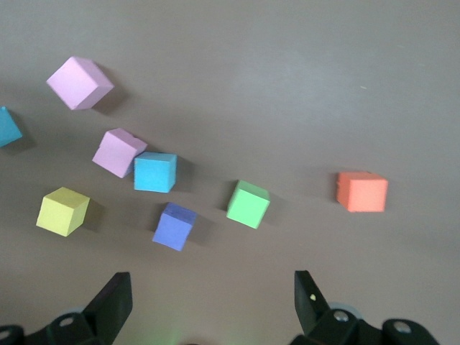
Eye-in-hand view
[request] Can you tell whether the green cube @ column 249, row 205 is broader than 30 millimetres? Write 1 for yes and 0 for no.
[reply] 1
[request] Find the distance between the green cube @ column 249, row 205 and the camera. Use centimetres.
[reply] Roughly 49.7 centimetres.
